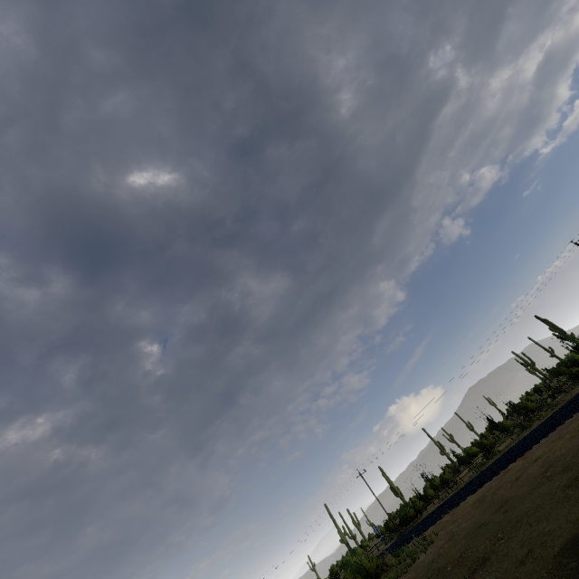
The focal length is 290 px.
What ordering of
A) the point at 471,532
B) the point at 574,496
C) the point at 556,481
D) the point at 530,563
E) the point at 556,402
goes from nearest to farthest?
1. the point at 530,563
2. the point at 574,496
3. the point at 556,481
4. the point at 471,532
5. the point at 556,402

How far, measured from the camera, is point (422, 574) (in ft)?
50.9

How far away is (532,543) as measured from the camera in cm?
943

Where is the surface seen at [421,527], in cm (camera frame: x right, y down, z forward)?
(1250, 2263, 2748)

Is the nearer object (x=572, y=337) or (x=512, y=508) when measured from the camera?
(x=512, y=508)

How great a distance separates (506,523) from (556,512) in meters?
3.77

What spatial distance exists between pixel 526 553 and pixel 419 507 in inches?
1305

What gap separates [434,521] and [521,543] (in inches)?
735

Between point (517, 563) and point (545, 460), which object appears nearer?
point (517, 563)

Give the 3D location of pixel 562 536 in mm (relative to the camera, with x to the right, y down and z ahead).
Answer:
(7876, 7145, 8359)

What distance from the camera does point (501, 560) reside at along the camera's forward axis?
9984 mm

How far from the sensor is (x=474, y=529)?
15047 millimetres

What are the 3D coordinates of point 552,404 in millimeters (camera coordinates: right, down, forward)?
(25858, 11349, 28484)

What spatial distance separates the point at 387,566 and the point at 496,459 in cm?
1463

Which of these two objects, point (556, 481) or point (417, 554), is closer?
point (556, 481)

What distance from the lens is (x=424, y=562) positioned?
16922mm

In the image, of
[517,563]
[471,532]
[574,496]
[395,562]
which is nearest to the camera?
[517,563]

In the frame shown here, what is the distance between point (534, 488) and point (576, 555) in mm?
7622

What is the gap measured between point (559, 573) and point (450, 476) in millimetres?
41383

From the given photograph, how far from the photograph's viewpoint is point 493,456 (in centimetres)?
3094

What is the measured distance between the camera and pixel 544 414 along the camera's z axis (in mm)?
27516

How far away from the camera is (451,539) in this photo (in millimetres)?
16656

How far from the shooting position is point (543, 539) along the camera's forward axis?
29.7 ft
